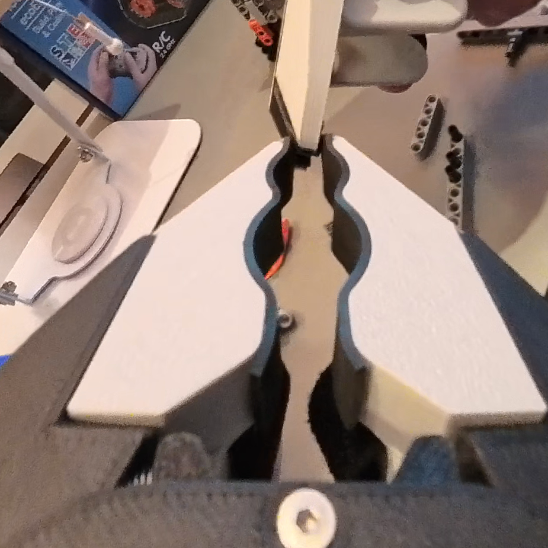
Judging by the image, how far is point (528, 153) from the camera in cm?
21.1

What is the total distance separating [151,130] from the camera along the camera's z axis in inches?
16.60

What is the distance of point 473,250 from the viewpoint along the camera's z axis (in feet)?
0.290

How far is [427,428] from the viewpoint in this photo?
6.7 cm

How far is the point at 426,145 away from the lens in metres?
0.240

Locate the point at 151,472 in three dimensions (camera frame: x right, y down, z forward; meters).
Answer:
(-0.015, 0.024, 0.066)

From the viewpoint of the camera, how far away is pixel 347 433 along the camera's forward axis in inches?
8.57

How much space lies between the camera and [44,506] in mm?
62

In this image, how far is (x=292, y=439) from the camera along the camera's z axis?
234 millimetres

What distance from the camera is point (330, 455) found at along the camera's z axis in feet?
0.720
